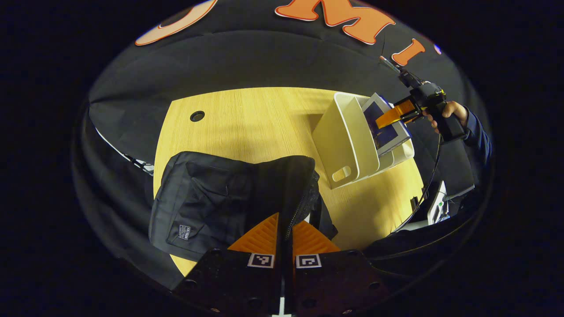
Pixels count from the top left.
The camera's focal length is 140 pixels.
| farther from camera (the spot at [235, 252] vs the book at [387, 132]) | The book at [387, 132]. |
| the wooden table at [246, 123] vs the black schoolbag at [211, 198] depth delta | 5.9 inches. |
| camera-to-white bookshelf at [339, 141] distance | 13.1 inches. |
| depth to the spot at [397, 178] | 19.0 inches. |
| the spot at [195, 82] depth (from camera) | 15.1 inches. |
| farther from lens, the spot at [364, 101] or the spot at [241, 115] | The spot at [241, 115]. |
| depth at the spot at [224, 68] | 14.2 inches. |
